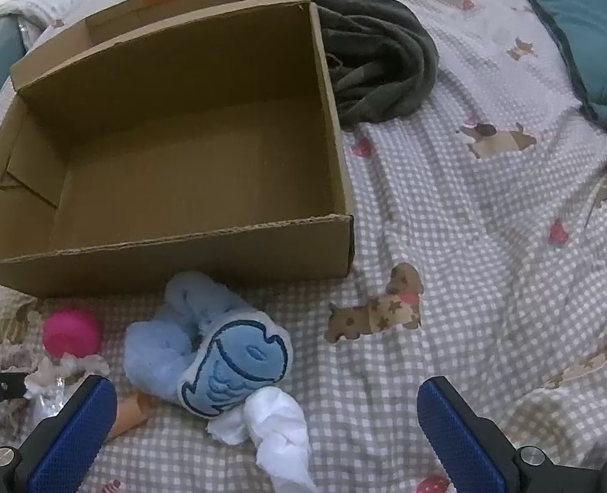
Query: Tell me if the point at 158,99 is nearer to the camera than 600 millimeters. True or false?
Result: True.
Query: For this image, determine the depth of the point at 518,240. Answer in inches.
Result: Around 9 inches.
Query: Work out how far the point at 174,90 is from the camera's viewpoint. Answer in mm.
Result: Around 296 millimeters.
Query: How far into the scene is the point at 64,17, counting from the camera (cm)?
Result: Around 55 centimeters.
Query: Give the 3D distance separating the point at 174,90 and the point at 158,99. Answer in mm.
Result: Around 21 millimeters.
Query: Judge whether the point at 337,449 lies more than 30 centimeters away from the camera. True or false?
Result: False.
